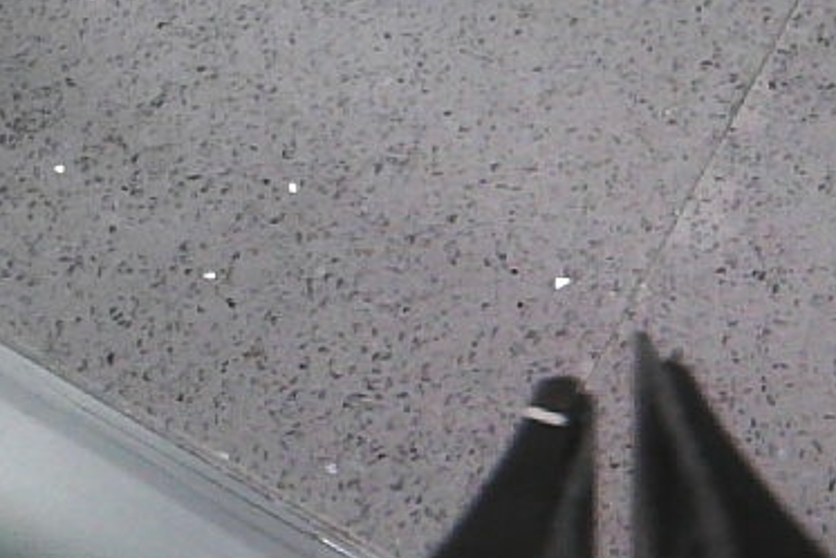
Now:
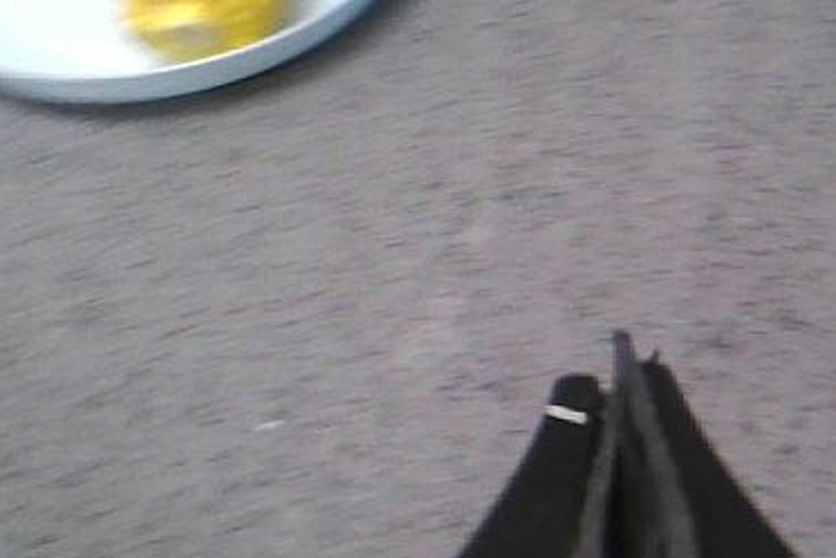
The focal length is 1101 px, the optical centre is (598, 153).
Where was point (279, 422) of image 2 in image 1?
[572, 280]
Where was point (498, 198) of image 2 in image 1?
[771, 84]
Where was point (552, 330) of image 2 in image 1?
[819, 223]
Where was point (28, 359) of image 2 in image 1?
[357, 193]
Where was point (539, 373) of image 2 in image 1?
[803, 268]
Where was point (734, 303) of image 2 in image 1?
out of view
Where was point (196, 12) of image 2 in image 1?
out of view
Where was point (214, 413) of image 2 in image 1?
[517, 263]
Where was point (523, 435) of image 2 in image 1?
[789, 321]
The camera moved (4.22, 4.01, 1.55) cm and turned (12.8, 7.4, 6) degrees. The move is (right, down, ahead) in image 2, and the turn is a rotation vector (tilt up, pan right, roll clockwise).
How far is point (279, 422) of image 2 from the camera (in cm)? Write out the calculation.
In image 1: (572, 280)
Lens distortion: small
Corrected for the turn = (572, 280) rotated by (-12.8, -7.4, -6) degrees = (451, 553)
Shift in x = 451 − 279 = 172 px
Pixels from centre = 451 − 598 = -147 px
Depth = (focal length × move right − pixels from centre × move ahead) ÷ shift = (1101 × 4.22 − (-147) × 1.55) ÷ 172 = (4646.22 − (-227.85)) ÷ 172 = 4874.07 ÷ 172 = 28.3 cm
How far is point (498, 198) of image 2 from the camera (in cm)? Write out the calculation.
In image 1: (771, 84)
Lens distortion: small
Corrected for the turn = (771, 84) rotated by (-12.8, -7.4, -6) degrees = (633, 321)
Shift in x = 633 − 498 = 135 px
Pixels from centre = 633 − 598 = 35 px
Depth = (focal length × move right − pixels from centre × move ahead) ÷ shift = (1101 × 4.22 − 35 × 1.55) ÷ 135 = (4646.22 − 54.25) ÷ 135 = 4591.97 ÷ 135 = 34.0 cm
